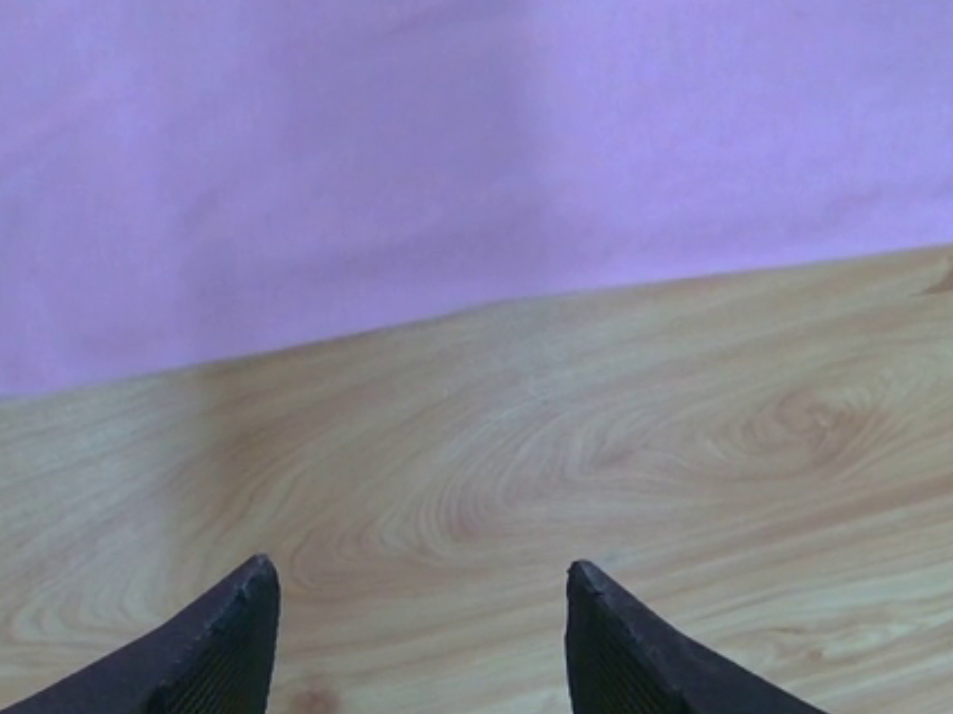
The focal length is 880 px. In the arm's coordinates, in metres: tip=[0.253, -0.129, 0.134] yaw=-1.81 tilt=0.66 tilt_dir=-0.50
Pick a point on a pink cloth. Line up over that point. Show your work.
Pink cloth: pixel (120, 149)
Where the gripper would land: (342, 440)
Offset right in the image ≈ -0.059 m
Offset up in the image ≈ 0.083 m
Image right, in the arm's axes = (cos(yaw), sin(yaw)) = (cos(-1.81), sin(-1.81)) = (-0.237, -0.972)
Image up, in the arm's axes = (-sin(yaw), cos(yaw)) = (0.972, -0.237)
Move = offset right · image right + offset up · image up = -0.059 · (-0.237, -0.972) + 0.083 · (0.972, -0.237) = (0.095, 0.038) m
New position = tip + move = (0.253, -0.129) + (0.095, 0.038) = (0.348, -0.091) m
Distance to move = √(0.095² + 0.038²) = 0.102 m
Lined up before moving (within 0.02 m)? 0.102 ≥ 0.02, so no
